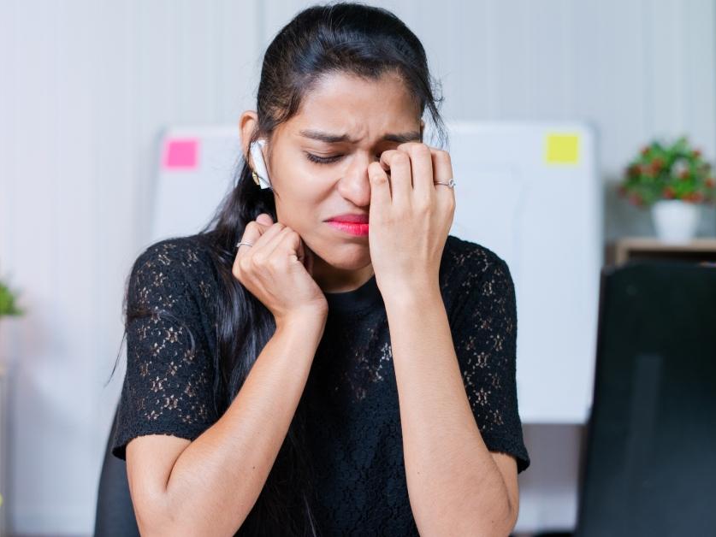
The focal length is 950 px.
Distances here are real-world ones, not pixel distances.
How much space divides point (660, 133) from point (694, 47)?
301mm

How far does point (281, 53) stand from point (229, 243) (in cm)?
26

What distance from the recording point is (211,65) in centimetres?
298

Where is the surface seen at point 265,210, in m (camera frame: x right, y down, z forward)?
(-0.13, -0.08, 1.30)

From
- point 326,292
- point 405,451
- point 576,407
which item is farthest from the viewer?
point 576,407

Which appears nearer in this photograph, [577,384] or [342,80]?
[342,80]

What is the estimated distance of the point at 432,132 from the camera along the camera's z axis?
143 cm

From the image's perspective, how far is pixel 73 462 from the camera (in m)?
2.92

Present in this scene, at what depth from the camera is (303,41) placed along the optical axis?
1136mm

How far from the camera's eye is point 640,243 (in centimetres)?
288

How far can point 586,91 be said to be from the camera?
10.2ft

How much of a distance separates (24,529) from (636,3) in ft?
8.39

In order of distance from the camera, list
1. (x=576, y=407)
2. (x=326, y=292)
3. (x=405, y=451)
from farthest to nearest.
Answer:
(x=576, y=407) → (x=326, y=292) → (x=405, y=451)

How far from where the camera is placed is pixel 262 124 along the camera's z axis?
118cm

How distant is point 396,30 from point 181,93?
194cm

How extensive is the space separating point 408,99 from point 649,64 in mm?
2249

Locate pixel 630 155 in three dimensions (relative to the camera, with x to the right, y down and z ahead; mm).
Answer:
(884, -368, 3119)

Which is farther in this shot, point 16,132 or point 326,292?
point 16,132

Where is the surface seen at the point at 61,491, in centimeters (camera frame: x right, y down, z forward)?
(-92, 69, 291)

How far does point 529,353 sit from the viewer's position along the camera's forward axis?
267 cm

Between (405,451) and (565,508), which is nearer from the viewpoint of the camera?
(405,451)

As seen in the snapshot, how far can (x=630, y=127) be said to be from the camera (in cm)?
312

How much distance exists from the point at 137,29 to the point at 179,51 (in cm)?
15
